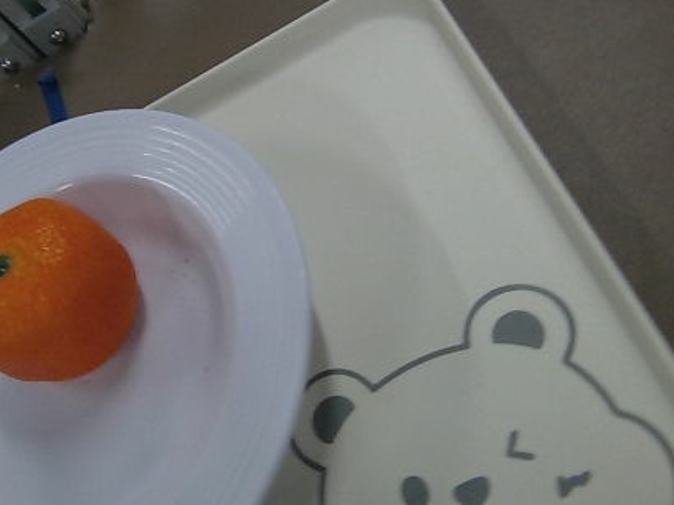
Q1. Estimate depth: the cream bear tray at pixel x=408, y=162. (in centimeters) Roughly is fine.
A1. 31 centimeters

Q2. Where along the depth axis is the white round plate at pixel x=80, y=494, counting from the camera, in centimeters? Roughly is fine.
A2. 29 centimeters

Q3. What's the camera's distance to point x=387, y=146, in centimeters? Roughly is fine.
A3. 31 centimeters

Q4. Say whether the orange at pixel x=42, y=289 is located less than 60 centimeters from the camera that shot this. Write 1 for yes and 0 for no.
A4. 1

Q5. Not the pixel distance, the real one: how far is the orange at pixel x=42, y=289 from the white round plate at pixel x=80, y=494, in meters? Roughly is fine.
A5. 0.08 meters

